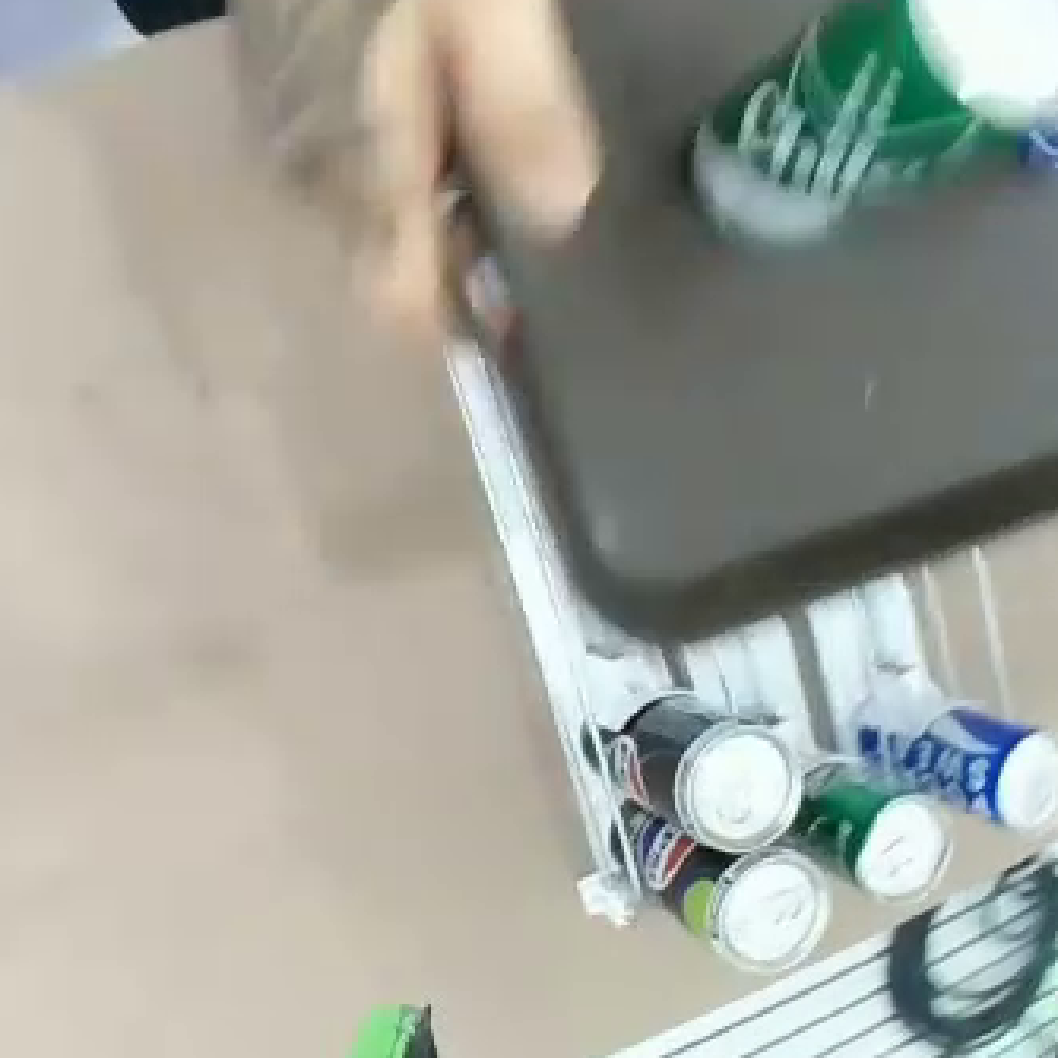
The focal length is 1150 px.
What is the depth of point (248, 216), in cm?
51.3
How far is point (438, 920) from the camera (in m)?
0.589
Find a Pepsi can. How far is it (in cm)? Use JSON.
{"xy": [958, 755], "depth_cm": 55.0}
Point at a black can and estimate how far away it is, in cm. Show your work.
Pixel: (704, 771)
Endpoints: (677, 823), (729, 718)
Size in the image = sqrt((729 - 677)^2 + (823 - 718)^2) = 117 px
True size ≈ 4.8 cm
Distance = focal length * true size / size in the image = 1150 * 4.8 / 117 = 47.2 cm
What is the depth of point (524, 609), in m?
0.576
